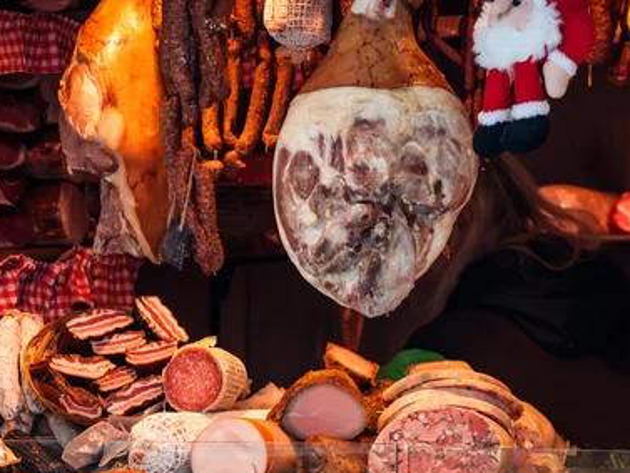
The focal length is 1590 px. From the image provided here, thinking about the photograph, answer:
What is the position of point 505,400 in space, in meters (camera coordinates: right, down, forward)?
(0.70, 0.60, 5.83)

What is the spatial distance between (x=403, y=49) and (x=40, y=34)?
300 cm

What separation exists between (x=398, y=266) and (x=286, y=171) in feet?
1.70

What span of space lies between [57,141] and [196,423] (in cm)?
287

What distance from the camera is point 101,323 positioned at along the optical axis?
6.68 metres

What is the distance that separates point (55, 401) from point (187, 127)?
4.18ft

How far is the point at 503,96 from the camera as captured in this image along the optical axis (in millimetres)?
5323

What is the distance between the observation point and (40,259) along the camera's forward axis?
8472 millimetres

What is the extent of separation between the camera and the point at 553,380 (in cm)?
847

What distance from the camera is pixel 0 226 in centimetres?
829

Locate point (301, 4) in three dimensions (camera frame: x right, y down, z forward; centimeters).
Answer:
(-5, -84, 575)

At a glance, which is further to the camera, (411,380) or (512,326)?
(512,326)

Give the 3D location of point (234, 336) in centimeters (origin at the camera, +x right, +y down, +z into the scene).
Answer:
(-45, 56, 888)

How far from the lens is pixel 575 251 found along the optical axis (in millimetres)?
8534

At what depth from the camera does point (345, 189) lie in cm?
546

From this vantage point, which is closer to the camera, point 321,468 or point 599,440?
point 321,468

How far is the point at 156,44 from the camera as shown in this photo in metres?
6.36

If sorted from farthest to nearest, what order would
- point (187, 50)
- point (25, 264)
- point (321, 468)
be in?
point (25, 264)
point (187, 50)
point (321, 468)

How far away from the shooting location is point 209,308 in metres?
8.88

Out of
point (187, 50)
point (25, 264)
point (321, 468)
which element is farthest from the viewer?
point (25, 264)

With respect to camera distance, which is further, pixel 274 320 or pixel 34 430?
pixel 274 320

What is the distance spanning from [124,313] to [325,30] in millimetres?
1650

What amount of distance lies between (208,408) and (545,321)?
9.03 feet
